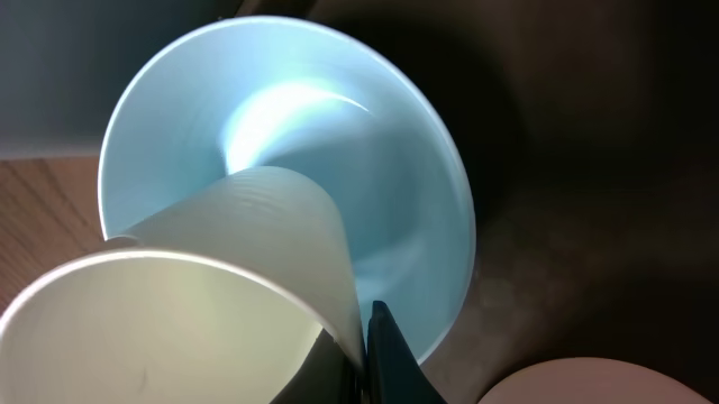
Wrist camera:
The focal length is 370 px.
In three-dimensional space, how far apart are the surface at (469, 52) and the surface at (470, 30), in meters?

Approximately 0.007 m.

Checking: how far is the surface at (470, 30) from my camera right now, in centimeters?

Somewhere near 12.4 cm.

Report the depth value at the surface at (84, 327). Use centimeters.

Around 8.8 cm.

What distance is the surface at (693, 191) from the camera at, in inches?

4.8 in.

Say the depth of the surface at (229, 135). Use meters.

I'd estimate 0.144 m.

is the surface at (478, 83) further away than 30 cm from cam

no

